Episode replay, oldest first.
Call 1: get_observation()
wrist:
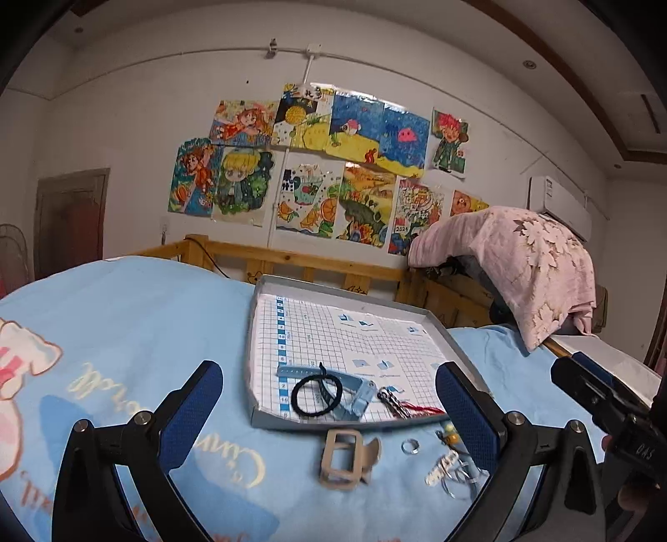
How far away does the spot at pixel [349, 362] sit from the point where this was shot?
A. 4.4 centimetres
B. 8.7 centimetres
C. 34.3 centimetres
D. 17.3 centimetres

C

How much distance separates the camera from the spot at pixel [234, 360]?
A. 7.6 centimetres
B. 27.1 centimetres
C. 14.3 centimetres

B

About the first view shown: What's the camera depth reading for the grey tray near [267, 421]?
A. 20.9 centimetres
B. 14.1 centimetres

A

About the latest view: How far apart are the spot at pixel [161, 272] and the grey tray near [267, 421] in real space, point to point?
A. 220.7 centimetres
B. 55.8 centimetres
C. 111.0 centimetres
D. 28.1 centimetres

D

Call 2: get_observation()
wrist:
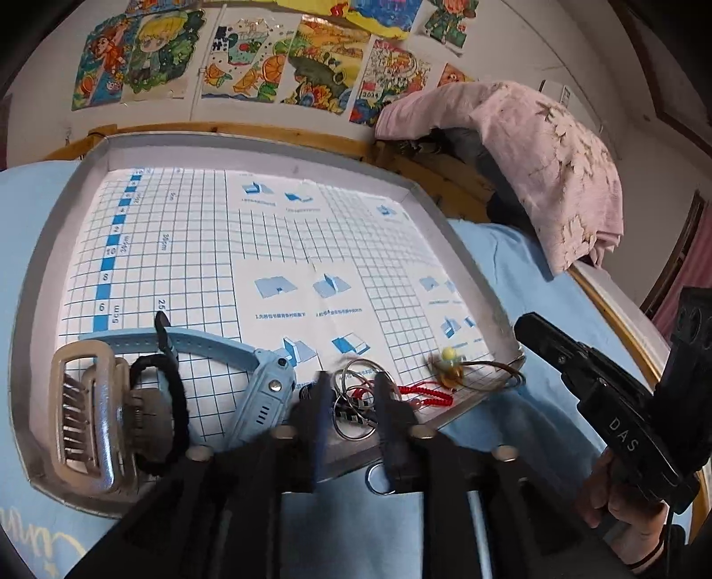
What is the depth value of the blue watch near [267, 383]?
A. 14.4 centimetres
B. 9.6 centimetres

B

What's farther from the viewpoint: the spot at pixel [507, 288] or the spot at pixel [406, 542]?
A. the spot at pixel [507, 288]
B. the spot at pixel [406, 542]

A

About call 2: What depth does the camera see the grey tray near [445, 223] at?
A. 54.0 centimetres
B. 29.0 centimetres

B

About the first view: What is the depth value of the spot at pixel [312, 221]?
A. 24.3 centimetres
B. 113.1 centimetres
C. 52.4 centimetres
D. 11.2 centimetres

B

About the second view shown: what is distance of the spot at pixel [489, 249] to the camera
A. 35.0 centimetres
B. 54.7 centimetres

A

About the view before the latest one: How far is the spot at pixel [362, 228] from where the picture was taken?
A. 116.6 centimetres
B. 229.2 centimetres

A

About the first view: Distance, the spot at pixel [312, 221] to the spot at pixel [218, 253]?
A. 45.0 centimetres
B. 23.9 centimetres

A

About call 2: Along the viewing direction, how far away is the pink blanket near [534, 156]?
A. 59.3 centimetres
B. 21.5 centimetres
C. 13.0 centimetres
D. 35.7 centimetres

D

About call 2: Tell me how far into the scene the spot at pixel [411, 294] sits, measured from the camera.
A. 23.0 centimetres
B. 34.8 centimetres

A

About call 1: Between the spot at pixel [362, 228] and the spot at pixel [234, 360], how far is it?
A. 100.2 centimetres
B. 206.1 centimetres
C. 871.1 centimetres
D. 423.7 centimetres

A

